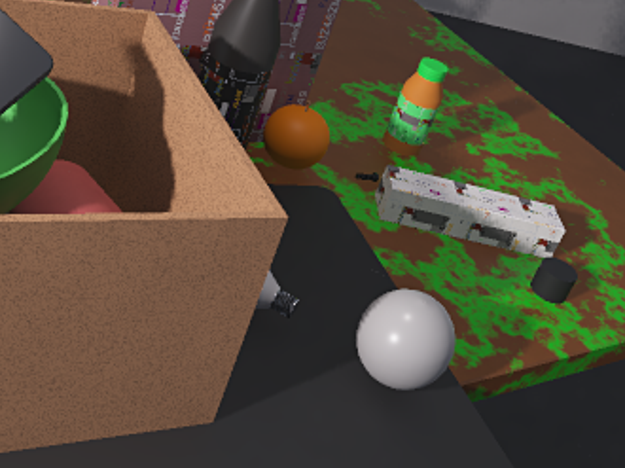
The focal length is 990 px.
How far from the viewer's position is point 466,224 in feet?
3.125

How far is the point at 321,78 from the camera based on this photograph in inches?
45.72

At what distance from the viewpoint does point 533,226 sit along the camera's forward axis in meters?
0.958

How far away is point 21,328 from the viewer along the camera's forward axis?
547mm

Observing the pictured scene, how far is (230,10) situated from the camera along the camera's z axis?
832 millimetres

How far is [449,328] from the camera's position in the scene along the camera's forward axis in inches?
28.58

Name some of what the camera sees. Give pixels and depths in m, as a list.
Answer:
- ball (406, 340): 0.708 m
- bottle (415, 108): 1.036 m
